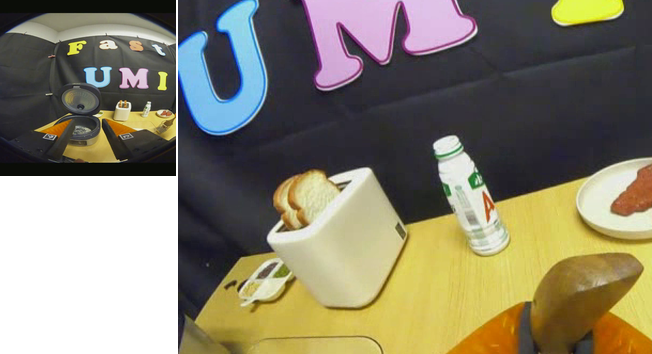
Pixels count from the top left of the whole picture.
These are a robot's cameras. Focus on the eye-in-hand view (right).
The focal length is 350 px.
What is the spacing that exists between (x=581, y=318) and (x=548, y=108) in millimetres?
654

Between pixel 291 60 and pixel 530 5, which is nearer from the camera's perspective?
pixel 530 5

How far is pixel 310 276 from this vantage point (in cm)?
50.2

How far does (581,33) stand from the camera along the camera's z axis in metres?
0.587

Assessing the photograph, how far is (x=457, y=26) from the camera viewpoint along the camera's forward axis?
0.624 metres

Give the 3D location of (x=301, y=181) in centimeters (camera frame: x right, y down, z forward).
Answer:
(-18.3, 1.1, 52.2)

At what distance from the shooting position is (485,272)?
1.572ft

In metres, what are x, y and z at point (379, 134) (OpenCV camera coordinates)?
(-0.079, -0.099, 0.739)

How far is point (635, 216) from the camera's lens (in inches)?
16.19

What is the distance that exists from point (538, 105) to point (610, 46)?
0.220 meters

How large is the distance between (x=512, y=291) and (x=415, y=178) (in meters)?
0.409

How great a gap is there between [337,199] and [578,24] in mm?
594

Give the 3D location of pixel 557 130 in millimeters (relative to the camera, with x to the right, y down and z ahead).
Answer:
(300, -113, 678)

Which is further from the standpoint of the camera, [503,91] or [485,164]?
[485,164]

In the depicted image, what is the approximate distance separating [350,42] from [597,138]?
591mm

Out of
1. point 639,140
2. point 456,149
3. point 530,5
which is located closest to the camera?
point 456,149

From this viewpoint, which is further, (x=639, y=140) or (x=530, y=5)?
(x=639, y=140)

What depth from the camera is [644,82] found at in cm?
60.2

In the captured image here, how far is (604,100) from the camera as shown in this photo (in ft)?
2.083

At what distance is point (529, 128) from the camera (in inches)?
27.00

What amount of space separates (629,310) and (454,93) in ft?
1.805

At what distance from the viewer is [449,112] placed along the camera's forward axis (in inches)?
27.44

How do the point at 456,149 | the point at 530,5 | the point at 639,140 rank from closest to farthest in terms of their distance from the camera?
the point at 456,149
the point at 530,5
the point at 639,140
